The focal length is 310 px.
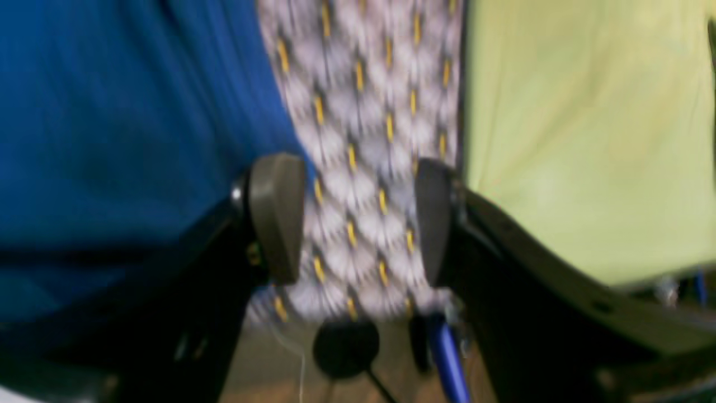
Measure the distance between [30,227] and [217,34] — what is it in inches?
4.15

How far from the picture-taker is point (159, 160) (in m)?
0.130

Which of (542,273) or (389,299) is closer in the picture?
(542,273)

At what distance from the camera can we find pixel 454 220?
0.273ft

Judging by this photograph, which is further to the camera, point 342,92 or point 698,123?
point 698,123

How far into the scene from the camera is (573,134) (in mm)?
233

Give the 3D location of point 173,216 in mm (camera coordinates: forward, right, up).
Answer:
(133, -81, -6)

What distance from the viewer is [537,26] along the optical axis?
20.8 centimetres

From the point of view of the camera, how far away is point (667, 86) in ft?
0.949

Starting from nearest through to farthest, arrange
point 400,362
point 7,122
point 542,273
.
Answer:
point 542,273 < point 7,122 < point 400,362

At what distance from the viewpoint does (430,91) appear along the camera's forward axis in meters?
0.178

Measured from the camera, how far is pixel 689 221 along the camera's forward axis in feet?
1.058

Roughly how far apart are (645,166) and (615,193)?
0.052 metres

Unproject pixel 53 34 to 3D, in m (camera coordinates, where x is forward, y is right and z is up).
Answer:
(0.110, -0.112, 0.061)

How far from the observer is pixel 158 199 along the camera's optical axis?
13.1 centimetres

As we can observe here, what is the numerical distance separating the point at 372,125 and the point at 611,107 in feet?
0.735

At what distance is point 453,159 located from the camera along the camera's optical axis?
0.611 feet

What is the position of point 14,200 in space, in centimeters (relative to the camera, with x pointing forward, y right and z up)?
(11.0, -12.7, 0.1)

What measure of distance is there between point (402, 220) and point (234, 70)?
0.115 meters

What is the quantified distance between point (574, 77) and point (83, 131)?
0.982 ft

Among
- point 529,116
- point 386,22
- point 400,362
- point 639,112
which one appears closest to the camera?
point 386,22

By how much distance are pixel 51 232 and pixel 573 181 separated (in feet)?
1.016

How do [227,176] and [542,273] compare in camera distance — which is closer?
[542,273]
